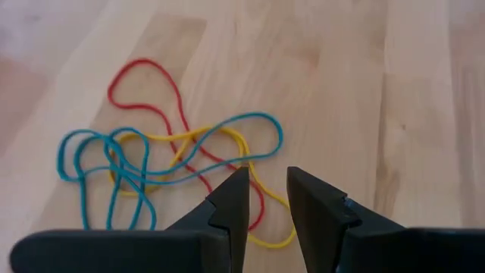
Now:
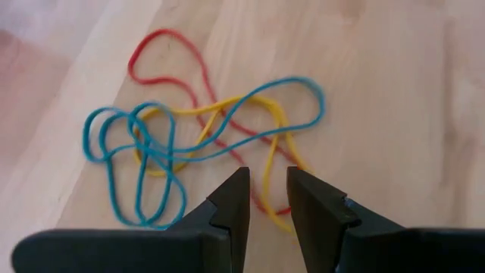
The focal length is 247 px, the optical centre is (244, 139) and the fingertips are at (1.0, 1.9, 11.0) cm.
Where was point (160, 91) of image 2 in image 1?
[137, 116]
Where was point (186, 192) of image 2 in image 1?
[156, 213]
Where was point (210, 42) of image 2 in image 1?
[186, 74]
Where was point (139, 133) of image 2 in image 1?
[114, 155]
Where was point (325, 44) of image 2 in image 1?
[287, 83]
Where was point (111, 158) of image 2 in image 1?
[85, 178]
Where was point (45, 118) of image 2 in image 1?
[17, 136]
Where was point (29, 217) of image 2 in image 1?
out of view
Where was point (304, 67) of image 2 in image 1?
[267, 103]
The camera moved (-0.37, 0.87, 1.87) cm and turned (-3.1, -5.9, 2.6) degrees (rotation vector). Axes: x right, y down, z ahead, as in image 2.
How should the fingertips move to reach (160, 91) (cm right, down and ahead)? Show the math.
Same point in image 1: (137, 116)
Lens distortion: small
With the camera's turn undone = (137, 116) rotated by (3.1, 5.9, -2.6) degrees = (164, 108)
Parallax in y = 108 - 91 = 17 px
Pixels from centre = 108 - 139 = -31 px
Depth = (focal length * move down - pixels from centre * move ahead) / parallax = (247 * 0.87 - (-31) * 1.87) / 17 = (214.89 - (-57.97)) / 17 = 272.86 / 17 = 16.1 cm
Right of the camera = (x - centre x) * depth / focal length = (160 - 244) * 16.1 / 247 = -5.5 cm
Down from the camera = (y - centre y) * depth / focal length = (91 - 139) * 16.1 / 247 = -3.1 cm
From the fingertips = (right, down, depth) - fingertips = (-5.5, -3.1, 16.1) - (1.0, 1.9, 11.0) = (-6.5, -5.0, 5.1) cm
Between the fingers? no
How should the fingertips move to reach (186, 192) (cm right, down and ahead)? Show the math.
Same point in image 1: (156, 213)
Lens distortion: small
With the camera's turn undone = (156, 213) rotated by (3.1, 5.9, -2.6) degrees = (188, 200)
Parallax in y = 200 - 192 = 8 px, too small to triangulate
Depth by eye: about 13.0 cm
Right of the camera = (x - centre x) * depth / focal length = (186 - 244) * 13.0 / 247 = -3.1 cm
Down from the camera = (y - centre y) * depth / focal length = (192 - 139) * 13.0 / 247 = 2.8 cm
From the fingertips = (right, down, depth) - fingertips = (-3.1, 2.8, 13.0) - (1.0, 1.9, 11.0) = (-4.1, 0.9, 2.0) cm
Between the fingers? no
